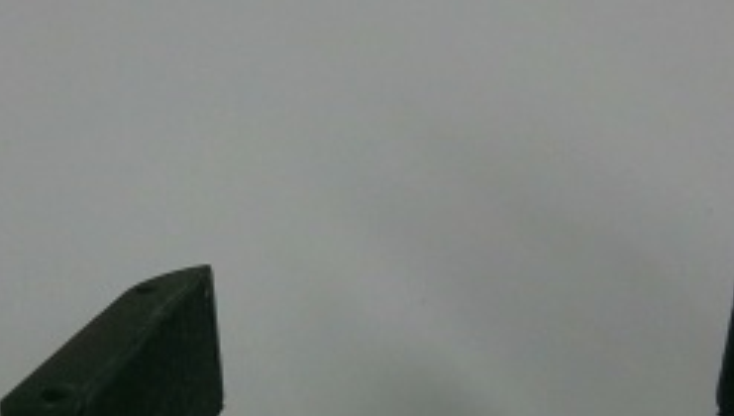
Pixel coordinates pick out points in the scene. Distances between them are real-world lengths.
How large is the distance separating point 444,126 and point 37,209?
110mm

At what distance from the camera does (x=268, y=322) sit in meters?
0.151

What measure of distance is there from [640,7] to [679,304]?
0.121 m

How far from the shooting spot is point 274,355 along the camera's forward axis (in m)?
0.147

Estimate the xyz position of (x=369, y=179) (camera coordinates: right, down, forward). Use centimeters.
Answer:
(0.1, -0.7, 17.8)

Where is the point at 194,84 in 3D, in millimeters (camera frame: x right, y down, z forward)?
(-49, -35, 192)

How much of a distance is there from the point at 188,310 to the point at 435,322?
0.078 metres

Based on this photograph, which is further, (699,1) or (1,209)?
(699,1)

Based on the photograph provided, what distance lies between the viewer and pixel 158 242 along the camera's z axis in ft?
0.529

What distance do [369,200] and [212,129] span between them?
48 mm

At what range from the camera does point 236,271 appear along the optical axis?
15.8 cm

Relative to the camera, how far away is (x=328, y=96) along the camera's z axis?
194 mm

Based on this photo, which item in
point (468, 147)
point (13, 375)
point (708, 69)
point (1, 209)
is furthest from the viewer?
point (708, 69)

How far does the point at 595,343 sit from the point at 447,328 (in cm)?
3.7

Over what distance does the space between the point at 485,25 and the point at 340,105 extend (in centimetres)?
6.2

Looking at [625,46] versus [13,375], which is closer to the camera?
[13,375]

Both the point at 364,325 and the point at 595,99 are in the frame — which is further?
the point at 595,99

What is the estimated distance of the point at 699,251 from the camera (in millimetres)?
172

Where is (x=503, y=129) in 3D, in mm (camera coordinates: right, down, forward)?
(41, -23, 192)

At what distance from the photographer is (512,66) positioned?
0.208 meters

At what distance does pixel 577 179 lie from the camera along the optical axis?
183mm

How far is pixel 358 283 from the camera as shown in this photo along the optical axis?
15.9 centimetres

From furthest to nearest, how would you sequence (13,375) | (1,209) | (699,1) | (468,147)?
(699,1), (468,147), (1,209), (13,375)
